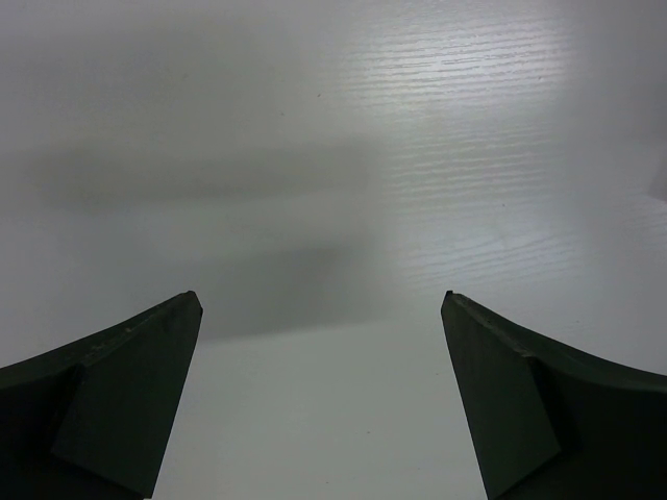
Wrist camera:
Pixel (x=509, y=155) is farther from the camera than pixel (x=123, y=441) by 0.101m.
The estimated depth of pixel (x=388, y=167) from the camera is 0.199m.
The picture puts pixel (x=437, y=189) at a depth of 0.204m.
